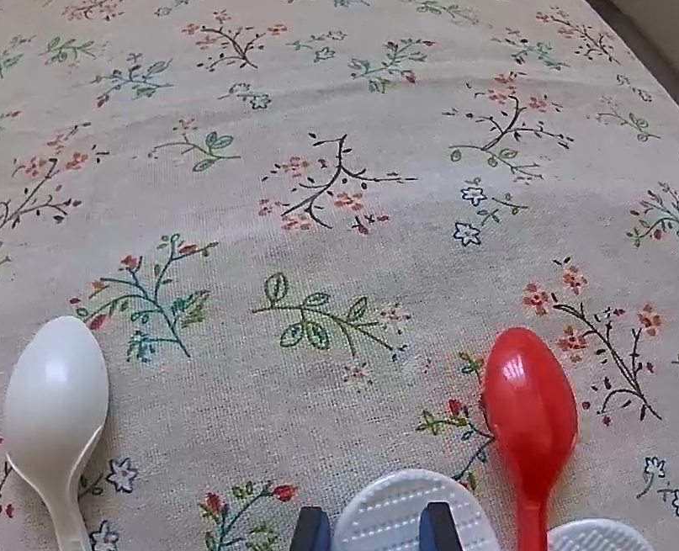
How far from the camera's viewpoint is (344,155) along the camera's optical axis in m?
0.19

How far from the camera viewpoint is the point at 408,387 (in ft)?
0.46

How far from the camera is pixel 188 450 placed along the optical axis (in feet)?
0.41

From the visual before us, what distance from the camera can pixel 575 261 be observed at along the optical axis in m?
0.17

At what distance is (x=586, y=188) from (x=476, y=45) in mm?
106

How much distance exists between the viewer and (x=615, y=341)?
152 millimetres

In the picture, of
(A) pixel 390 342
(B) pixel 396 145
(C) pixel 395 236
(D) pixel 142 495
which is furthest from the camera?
(B) pixel 396 145

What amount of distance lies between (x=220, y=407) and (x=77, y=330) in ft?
0.17

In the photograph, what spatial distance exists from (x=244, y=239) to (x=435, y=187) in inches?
2.71

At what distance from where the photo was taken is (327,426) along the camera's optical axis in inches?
5.21

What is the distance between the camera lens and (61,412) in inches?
4.61

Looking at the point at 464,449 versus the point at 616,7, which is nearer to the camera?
the point at 464,449

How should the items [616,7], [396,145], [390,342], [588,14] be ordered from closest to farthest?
[390,342], [396,145], [588,14], [616,7]

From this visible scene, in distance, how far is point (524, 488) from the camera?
4.72 inches

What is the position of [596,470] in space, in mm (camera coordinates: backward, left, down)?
(-129, -75, 54)

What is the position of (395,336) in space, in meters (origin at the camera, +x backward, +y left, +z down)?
(-0.148, -0.016, 0.017)

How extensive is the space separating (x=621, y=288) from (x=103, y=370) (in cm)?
16.8

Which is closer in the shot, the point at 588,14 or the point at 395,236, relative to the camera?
the point at 395,236

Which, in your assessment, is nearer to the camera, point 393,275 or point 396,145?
point 393,275

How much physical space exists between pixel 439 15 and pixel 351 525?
0.26 meters

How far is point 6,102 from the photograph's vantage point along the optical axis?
21.2cm

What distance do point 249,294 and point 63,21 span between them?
0.23 m

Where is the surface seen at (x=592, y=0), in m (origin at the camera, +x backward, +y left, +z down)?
(-0.902, -0.507, -0.620)
